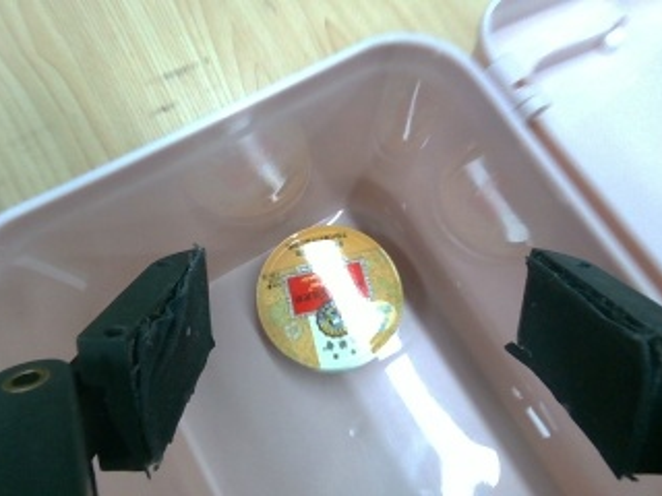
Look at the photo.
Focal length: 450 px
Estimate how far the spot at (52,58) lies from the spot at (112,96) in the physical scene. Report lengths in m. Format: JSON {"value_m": 0.047}
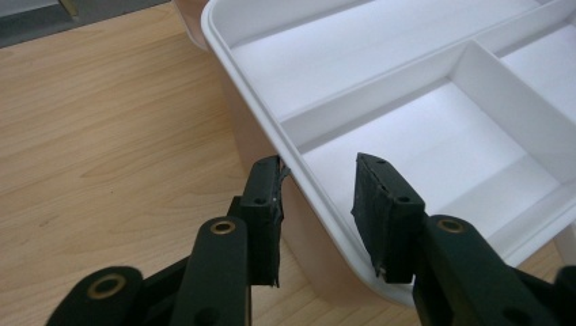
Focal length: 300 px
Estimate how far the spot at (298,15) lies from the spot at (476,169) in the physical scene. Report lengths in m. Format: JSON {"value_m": 0.122}
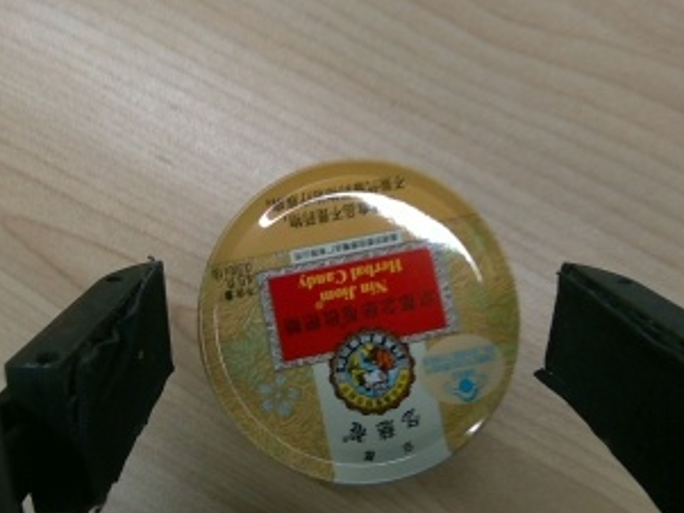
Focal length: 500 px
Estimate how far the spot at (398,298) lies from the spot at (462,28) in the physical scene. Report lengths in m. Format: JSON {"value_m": 0.088}
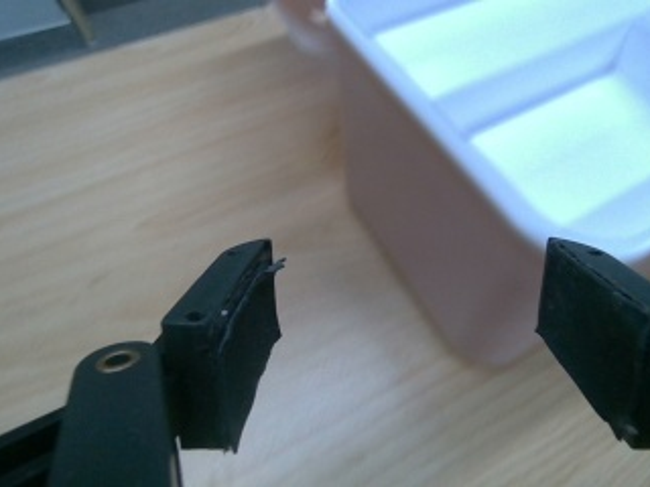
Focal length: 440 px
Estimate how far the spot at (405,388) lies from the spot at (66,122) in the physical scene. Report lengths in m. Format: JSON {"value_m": 0.299}
